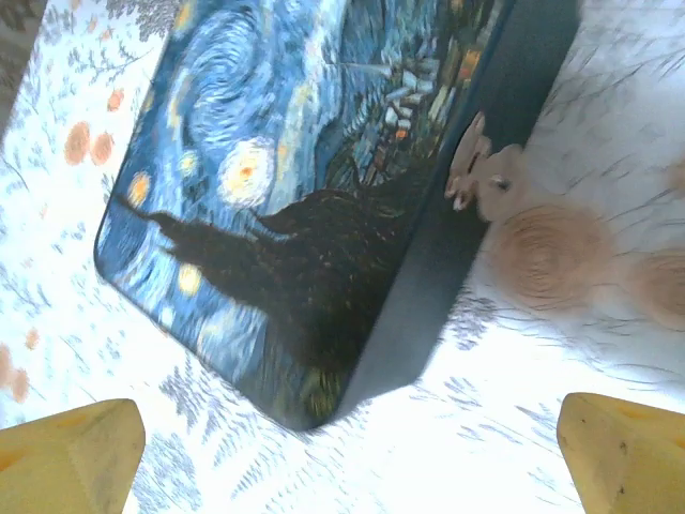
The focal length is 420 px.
Query: Between the spot at pixel 392,449 and the spot at pixel 211,32, which is nearer the lens?
Result: spot at pixel 211,32
Query: Who is nearer to the camera, the spot at pixel 439,336 or the spot at pixel 313,387?
Result: spot at pixel 313,387
Query: Is it more than 29 centimetres from the camera to the spot at pixel 582,81? (Y/N)
Result: N
